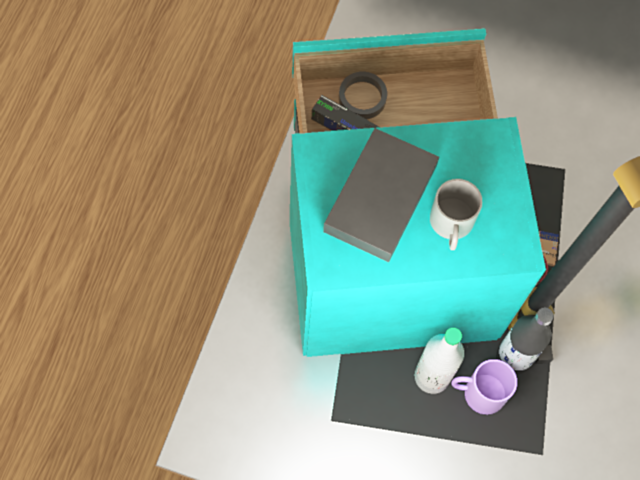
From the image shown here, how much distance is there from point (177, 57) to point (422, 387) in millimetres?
1585

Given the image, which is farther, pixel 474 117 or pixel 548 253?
pixel 548 253

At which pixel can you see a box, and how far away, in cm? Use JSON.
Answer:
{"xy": [381, 195], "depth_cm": 196.6}

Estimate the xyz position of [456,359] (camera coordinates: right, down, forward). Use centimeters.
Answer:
(26.5, 23.2, 213.5)

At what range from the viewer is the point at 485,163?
2.045 m

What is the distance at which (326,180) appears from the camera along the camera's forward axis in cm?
202.0

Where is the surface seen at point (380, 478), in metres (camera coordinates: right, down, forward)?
(0.124, 0.489, 2.255)

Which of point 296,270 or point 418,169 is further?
point 296,270

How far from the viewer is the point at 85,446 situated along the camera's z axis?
299.2 cm

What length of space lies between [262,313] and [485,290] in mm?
552

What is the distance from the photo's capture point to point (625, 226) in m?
2.482

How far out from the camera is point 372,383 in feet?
7.630

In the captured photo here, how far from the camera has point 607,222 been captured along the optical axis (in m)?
1.845

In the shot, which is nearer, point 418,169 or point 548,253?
point 418,169

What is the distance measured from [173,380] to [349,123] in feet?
3.907

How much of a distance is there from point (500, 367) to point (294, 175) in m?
0.601

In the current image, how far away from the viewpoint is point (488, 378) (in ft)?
7.659

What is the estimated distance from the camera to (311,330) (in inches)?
85.05
